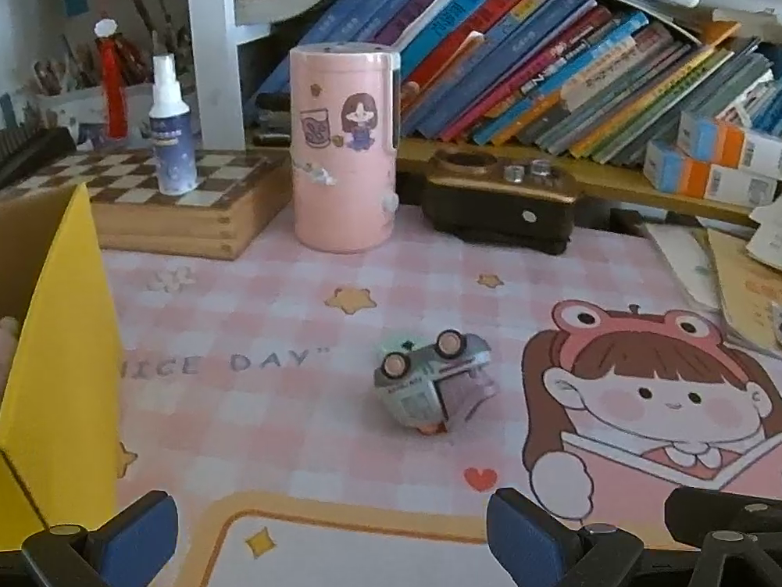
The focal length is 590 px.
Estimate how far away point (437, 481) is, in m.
0.28
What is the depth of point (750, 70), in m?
0.44
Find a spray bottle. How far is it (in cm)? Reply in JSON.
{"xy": [173, 128], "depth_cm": 42.2}
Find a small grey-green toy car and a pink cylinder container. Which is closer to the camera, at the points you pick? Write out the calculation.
Small grey-green toy car: pixel (433, 384), depth ≈ 28.1 cm
Pink cylinder container: pixel (344, 148), depth ≈ 41.2 cm
Compare the depths: 28.1 < 41.2
Answer: small grey-green toy car
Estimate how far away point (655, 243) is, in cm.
48.5
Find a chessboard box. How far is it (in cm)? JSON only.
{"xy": [176, 202], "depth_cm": 44.5}
